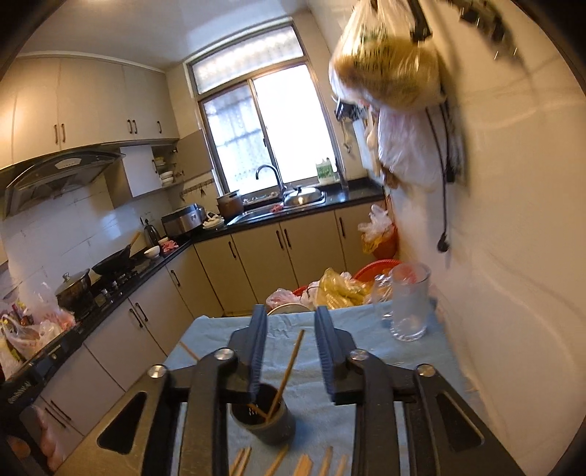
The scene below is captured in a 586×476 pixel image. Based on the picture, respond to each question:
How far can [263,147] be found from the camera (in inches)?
76.01

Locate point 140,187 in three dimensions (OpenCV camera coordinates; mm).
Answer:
(-1167, -519, 1437)

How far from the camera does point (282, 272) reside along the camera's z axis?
1634 mm

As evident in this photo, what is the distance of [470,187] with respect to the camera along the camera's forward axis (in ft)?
1.144

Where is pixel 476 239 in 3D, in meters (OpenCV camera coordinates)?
(0.415, -0.030, 0.369)

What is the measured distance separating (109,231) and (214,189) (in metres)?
1.066

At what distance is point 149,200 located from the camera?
1.856m

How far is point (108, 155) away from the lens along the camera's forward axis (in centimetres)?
97.0

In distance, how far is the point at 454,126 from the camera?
1.072 ft

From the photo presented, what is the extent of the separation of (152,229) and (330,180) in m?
1.618

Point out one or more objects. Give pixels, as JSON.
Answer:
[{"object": "clear glass mug", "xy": [408, 304]}]

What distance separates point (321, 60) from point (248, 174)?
129.9cm

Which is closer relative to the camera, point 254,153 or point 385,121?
point 385,121

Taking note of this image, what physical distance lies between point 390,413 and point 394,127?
626mm

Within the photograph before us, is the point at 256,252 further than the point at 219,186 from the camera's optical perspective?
No

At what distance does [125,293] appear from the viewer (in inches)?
38.78

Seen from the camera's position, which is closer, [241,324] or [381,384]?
[381,384]

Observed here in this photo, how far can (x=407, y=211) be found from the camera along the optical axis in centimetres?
89.1
